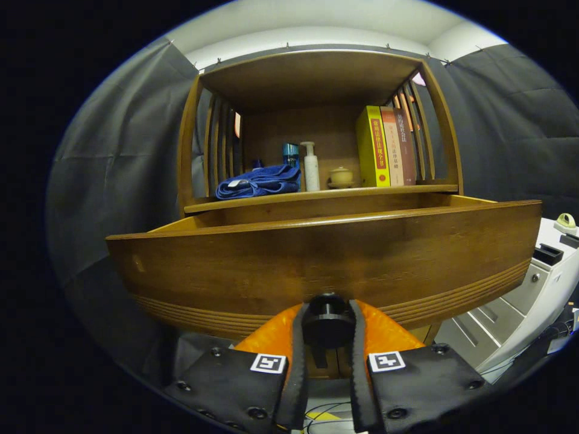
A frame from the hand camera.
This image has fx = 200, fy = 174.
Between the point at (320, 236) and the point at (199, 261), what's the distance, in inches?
Roughly 4.0 inches
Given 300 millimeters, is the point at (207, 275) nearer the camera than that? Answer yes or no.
Yes
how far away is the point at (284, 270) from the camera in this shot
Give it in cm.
Roughly 14.0 centimeters
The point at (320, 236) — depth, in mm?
Roughly 133 millimeters
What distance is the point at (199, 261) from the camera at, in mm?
Roughly 150 millimeters
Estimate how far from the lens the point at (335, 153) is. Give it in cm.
Roughly 67.2 centimeters
